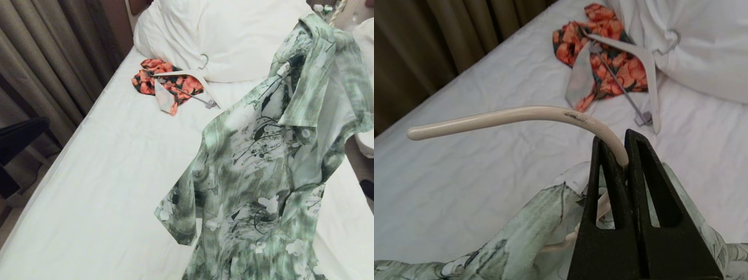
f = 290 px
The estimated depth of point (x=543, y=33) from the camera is 1.103 metres.
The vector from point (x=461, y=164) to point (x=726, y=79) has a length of 0.775 metres.
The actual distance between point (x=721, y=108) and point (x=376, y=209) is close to 0.976 metres.
